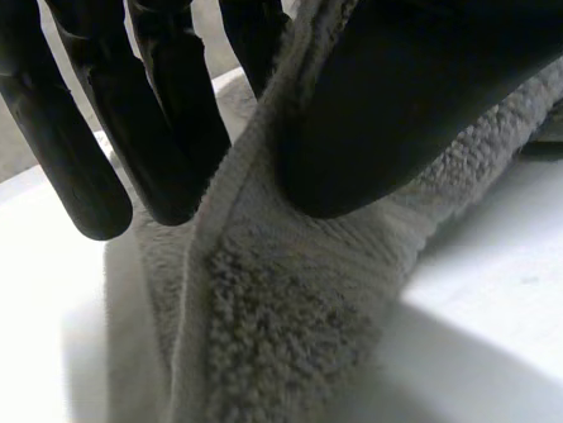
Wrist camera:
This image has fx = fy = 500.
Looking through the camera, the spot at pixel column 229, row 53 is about 67 centimeters away.
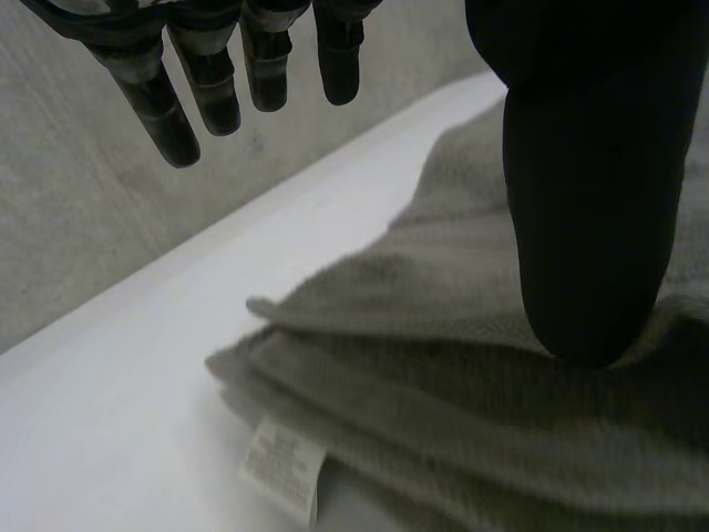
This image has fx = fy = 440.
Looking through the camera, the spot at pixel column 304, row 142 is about 73 centimeters away.
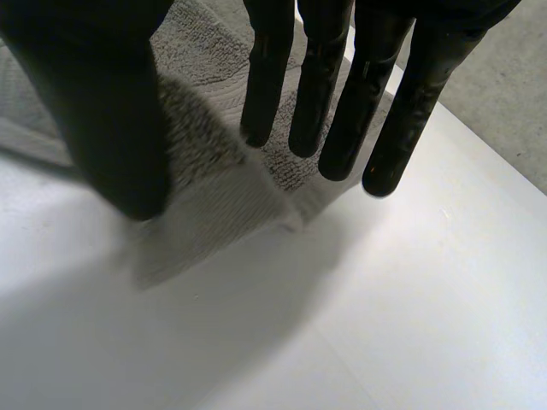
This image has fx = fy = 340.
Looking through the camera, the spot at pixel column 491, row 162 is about 49 centimeters away.
